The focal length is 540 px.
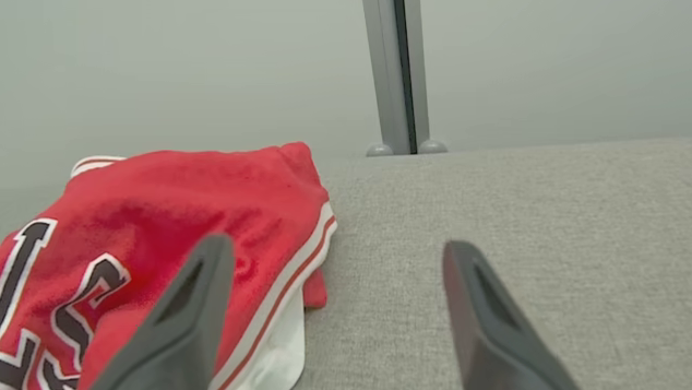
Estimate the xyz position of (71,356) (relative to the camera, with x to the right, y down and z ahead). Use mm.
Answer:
(-98, 58, 186)

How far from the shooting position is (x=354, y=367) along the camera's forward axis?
225 mm

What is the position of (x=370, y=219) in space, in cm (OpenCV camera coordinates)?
(1.5, 1.5, 32.9)

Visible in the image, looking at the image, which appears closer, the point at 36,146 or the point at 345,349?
the point at 345,349

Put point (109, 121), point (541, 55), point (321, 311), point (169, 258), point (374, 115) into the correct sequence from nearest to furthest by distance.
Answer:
1. point (169, 258)
2. point (321, 311)
3. point (541, 55)
4. point (374, 115)
5. point (109, 121)

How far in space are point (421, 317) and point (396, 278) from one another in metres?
0.032

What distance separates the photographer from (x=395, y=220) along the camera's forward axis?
324 mm

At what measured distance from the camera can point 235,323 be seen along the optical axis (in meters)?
0.190

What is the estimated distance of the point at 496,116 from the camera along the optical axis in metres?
0.668

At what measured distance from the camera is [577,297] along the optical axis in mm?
242

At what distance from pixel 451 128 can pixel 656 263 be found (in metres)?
0.451

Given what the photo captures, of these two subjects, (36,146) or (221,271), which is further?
(36,146)

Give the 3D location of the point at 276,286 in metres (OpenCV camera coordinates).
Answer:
(-0.028, 0.038, 0.217)

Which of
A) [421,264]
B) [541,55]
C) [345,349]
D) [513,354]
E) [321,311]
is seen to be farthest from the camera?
[541,55]

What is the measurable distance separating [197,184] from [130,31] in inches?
22.11

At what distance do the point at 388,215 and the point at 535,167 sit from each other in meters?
0.117

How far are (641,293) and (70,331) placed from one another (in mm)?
238

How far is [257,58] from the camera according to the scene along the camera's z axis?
2.255ft

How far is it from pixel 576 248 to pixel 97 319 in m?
0.227

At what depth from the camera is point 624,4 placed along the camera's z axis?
22.70 inches

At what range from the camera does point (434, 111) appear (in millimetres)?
684

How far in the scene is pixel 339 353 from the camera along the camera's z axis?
0.233 meters

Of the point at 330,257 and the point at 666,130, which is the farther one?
the point at 666,130
